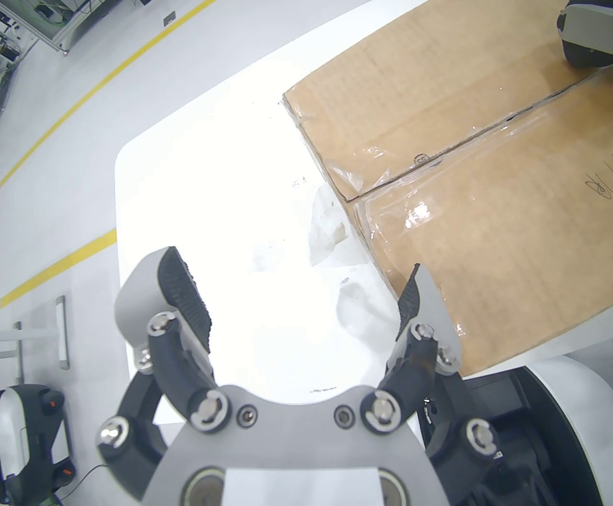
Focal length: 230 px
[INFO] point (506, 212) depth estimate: 5 inches.
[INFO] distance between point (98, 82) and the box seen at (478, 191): 108 inches.
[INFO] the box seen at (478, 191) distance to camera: 5 inches.
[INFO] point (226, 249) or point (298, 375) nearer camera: Point (298, 375).
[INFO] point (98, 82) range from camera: 68 inches.
